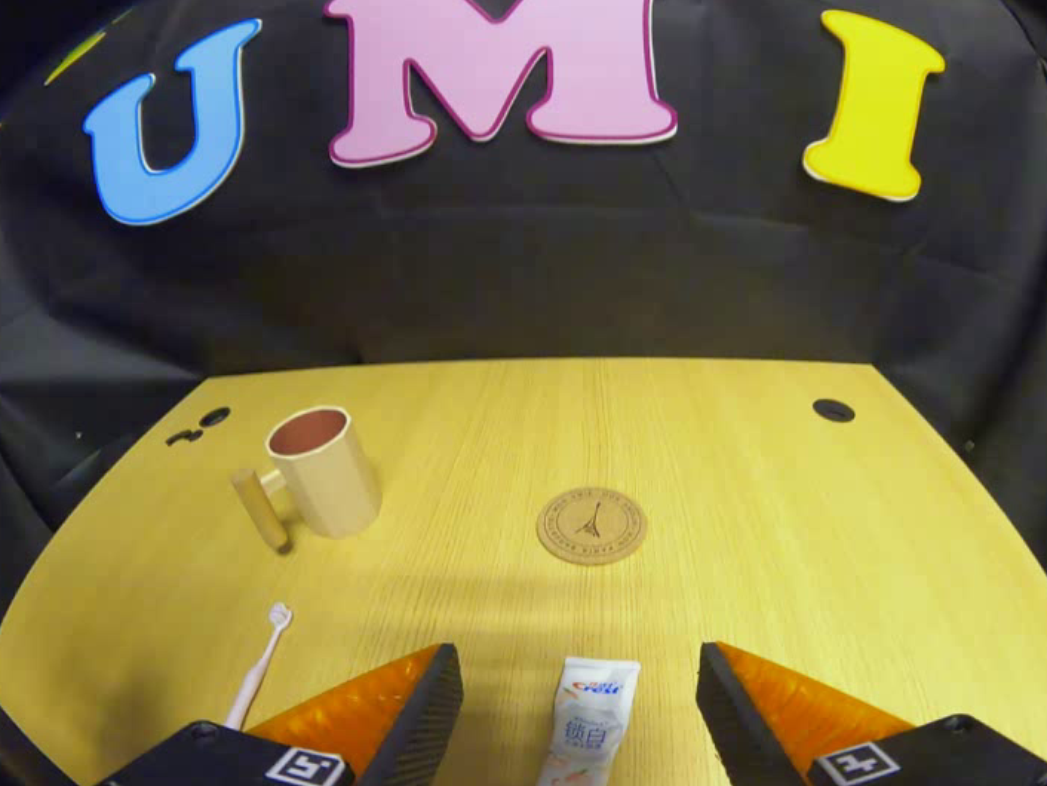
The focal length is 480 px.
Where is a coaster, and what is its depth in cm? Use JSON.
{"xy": [593, 524], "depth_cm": 38.8}
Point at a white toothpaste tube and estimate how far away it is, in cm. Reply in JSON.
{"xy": [601, 679], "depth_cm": 21.4}
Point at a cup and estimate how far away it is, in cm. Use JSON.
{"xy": [324, 472], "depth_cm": 33.0}
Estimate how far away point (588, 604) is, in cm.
32.1
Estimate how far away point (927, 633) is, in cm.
26.1
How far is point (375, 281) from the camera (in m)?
0.519
